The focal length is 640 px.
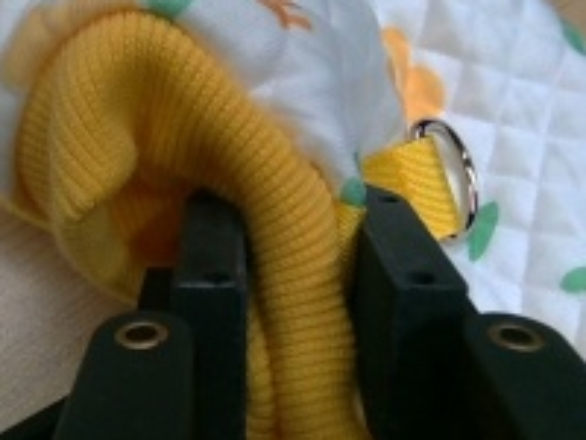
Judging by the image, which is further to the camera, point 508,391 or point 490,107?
point 490,107

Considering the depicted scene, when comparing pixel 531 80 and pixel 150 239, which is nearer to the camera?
pixel 150 239

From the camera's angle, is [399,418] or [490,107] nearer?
[399,418]

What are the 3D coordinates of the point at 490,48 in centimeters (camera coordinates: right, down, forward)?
(4.7, -4.1, 15.6)

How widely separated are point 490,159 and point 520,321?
0.259ft

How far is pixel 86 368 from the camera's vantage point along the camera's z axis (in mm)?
63

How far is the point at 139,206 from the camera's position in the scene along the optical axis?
0.311 ft

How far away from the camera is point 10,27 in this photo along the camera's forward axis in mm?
94

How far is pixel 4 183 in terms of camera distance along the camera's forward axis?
100 millimetres

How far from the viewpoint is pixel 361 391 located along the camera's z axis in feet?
0.286

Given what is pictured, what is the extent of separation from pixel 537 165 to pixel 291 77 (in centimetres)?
8.0

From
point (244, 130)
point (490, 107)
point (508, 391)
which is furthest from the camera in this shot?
point (490, 107)

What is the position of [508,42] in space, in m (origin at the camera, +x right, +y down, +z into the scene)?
(0.052, -0.043, 0.158)

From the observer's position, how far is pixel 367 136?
11.5cm

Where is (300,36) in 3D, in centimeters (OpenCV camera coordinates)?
(0.1, -2.6, 8.9)

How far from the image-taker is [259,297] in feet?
0.296

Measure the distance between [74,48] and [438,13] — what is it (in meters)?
0.099

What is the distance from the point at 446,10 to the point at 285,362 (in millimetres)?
104

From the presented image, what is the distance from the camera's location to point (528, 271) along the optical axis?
138 mm

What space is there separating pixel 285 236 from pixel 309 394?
0.070 feet

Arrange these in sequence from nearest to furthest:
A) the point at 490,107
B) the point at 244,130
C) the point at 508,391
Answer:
the point at 508,391 < the point at 244,130 < the point at 490,107

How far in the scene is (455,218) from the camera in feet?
0.423

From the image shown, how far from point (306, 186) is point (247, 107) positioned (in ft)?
0.044
